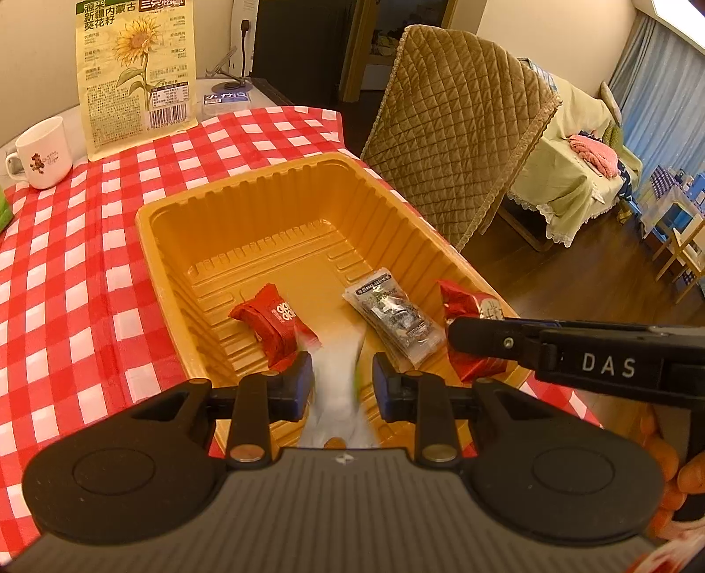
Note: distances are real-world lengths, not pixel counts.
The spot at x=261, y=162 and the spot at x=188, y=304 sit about 255mm from each other.
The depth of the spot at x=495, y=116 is 606mm.
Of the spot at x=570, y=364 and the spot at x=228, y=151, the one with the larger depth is the spot at x=228, y=151.
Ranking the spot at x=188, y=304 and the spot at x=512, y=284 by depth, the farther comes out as the spot at x=512, y=284.
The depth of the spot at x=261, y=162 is 408mm.
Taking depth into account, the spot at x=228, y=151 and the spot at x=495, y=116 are 561mm apart.
